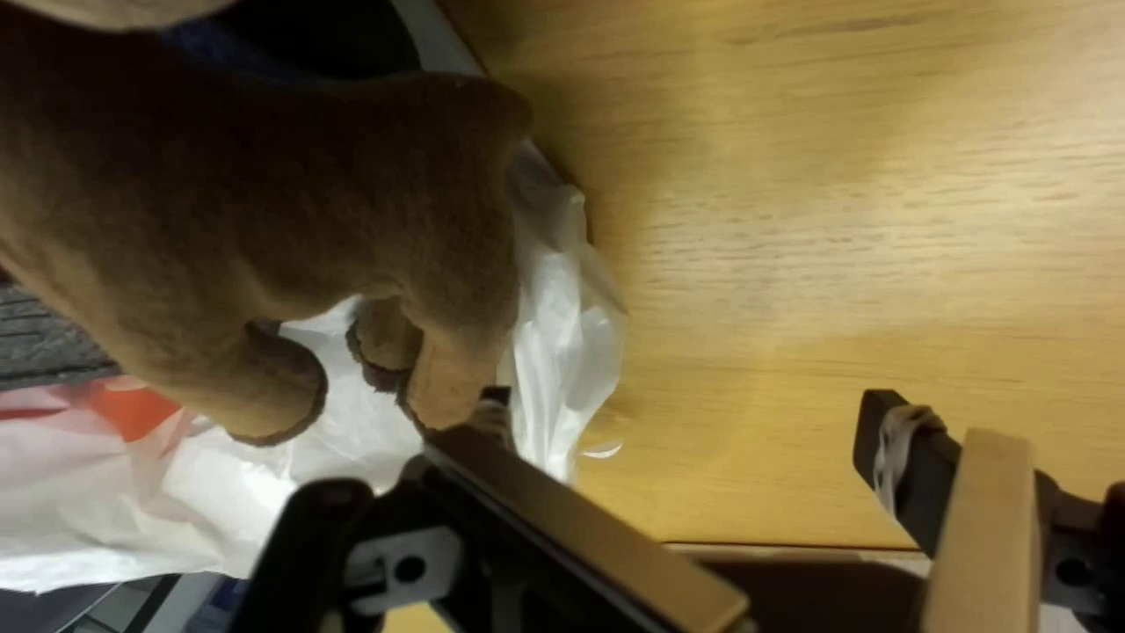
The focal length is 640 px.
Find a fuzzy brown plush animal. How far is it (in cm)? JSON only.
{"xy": [224, 200], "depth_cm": 11.9}
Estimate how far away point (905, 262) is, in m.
0.186
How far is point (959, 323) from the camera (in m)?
0.196
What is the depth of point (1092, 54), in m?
0.137
